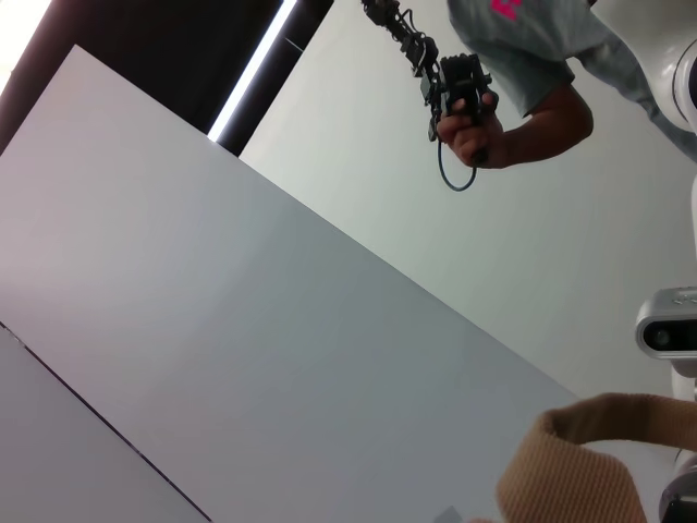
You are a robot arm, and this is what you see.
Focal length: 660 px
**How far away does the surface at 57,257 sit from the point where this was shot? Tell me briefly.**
Estimated at 0.993 metres.

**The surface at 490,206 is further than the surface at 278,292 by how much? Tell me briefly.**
Roughly 1.262 metres farther from the camera.

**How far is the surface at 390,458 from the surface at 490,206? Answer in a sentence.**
The distance is about 1.467 metres.

